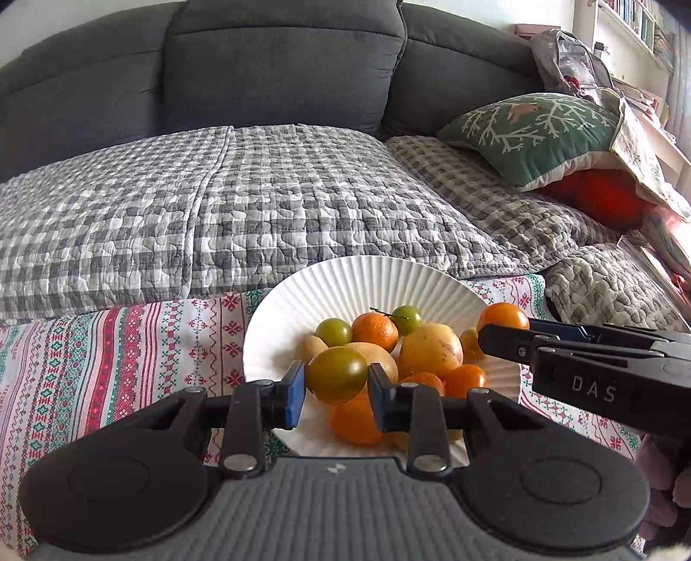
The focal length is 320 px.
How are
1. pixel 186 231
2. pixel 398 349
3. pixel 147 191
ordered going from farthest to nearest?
1. pixel 147 191
2. pixel 186 231
3. pixel 398 349

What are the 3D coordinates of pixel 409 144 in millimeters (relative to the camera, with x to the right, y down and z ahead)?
(171, -350, 677)

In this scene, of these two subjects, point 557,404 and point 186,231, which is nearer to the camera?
point 557,404

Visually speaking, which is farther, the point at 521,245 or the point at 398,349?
the point at 521,245

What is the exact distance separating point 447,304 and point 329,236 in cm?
13.7

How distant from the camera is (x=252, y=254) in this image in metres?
0.308

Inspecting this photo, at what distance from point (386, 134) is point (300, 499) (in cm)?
83.1

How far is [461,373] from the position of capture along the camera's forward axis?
207mm

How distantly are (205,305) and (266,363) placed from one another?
0.107 metres

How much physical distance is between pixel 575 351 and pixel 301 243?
0.869ft

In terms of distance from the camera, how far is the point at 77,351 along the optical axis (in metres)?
0.232

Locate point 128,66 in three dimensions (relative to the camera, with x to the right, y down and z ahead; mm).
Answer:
(-525, -579, 525)

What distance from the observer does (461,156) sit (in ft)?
2.022

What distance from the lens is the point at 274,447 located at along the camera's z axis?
0.635 ft

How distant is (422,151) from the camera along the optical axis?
64.1cm

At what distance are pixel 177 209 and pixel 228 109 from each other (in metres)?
0.461

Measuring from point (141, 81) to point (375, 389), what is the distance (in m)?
0.870

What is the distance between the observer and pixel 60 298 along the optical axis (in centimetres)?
24.9

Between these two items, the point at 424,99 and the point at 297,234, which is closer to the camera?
the point at 297,234

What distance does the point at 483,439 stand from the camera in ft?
0.235

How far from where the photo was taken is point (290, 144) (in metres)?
0.564

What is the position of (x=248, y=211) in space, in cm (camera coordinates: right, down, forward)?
(-9.4, -9.0, 32.8)

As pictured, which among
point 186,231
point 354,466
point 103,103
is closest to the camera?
point 354,466
